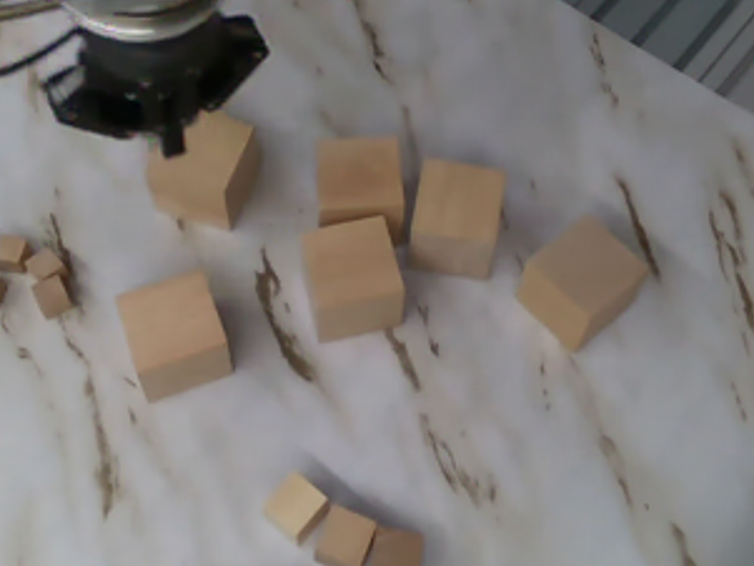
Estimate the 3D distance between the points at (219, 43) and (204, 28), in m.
0.051
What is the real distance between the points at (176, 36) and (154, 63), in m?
0.021
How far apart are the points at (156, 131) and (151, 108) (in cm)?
3.2
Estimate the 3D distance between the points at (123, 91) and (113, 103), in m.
0.037
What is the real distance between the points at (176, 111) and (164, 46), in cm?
10.4
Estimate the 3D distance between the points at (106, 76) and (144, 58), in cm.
5.1
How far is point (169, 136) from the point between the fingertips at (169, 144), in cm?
2.5
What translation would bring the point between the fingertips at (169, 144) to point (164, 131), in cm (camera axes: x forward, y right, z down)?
-3.6, 0.3, -0.6
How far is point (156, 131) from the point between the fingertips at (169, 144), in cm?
4.2
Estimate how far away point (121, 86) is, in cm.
61.9
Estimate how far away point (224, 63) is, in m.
0.654
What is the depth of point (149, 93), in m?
0.626
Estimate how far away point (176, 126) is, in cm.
67.6
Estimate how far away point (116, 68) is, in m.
0.575
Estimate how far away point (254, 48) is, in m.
0.638
